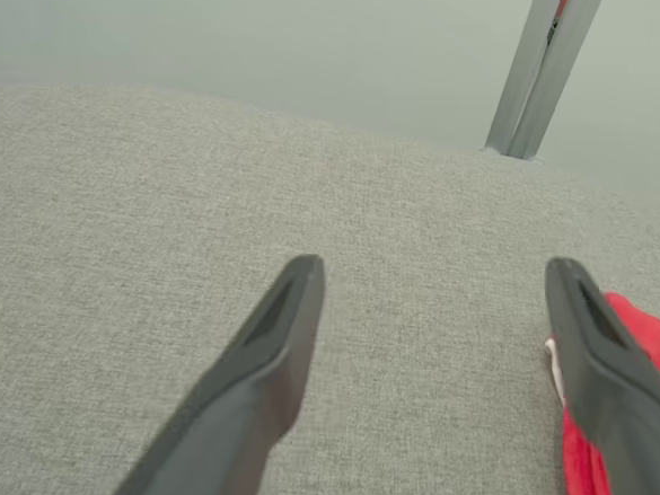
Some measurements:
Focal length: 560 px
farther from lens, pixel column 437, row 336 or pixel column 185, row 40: Pixel column 185, row 40
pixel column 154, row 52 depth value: 718 millimetres
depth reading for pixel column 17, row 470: 187 millimetres
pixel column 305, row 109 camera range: 737 millimetres
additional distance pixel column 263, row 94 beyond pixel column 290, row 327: 645 millimetres
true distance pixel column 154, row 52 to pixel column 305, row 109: 196 millimetres
